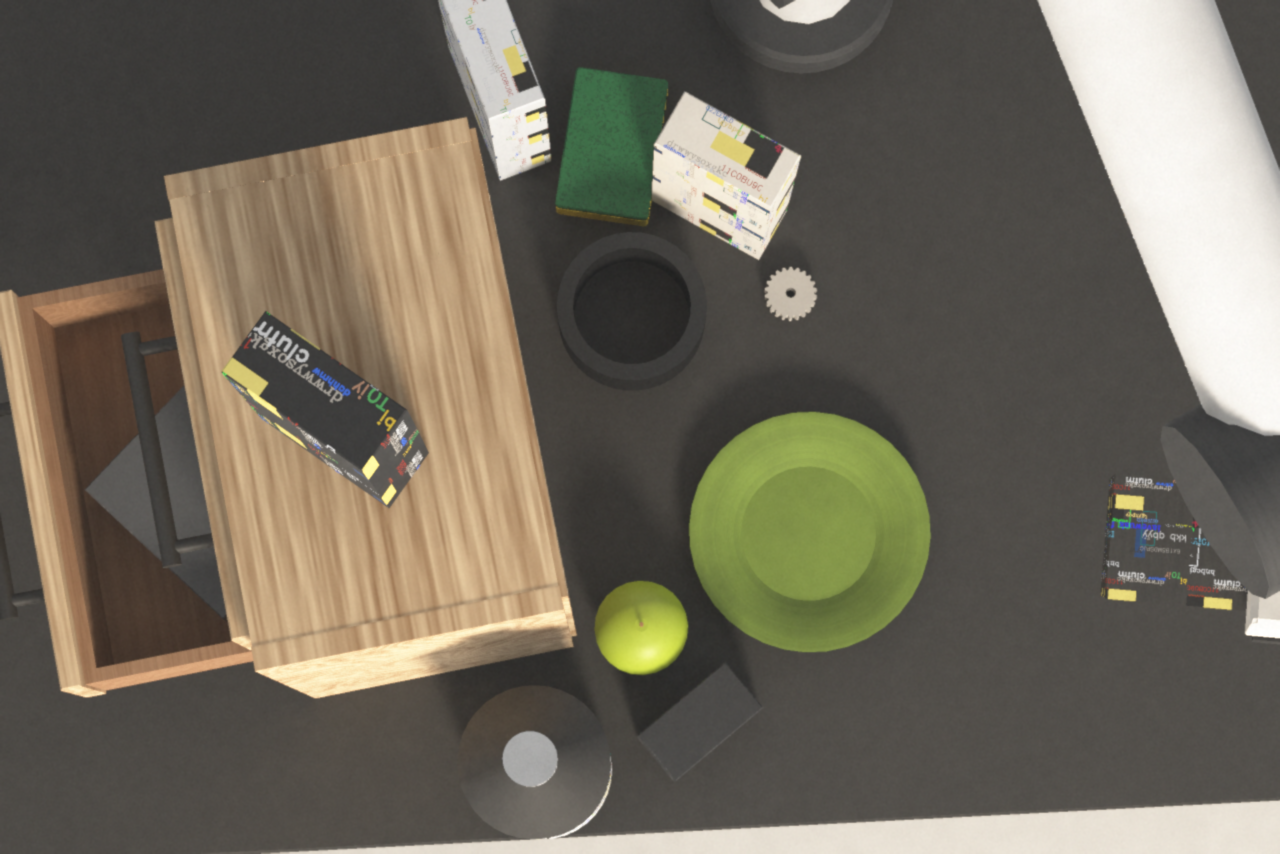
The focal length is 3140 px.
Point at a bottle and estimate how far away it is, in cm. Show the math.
Position in the image: (535, 763)
Endpoints: (457, 762), (610, 762)
Size in pixels = 610 − 457 = 153 px
Actual size ≈ 8.7 cm
Depth = focal length × actual size ÷ size in pixels = 3140 × 8.7 ÷ 153 = 178.5 cm
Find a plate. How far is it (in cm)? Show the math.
Position in the image: (809, 532)
Endpoints: (690, 532), (929, 532)
Size in pixels = 929 − 690 = 239 px
Actual size ≈ 15.5 cm
Depth = focal length × actual size ÷ size in pixels = 3140 × 15.5 ÷ 239 = 203.6 cm
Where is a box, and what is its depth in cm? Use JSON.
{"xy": [498, 83], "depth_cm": 191.1}
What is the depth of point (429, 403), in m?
1.725
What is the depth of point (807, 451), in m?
2.054
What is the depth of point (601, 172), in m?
2.059
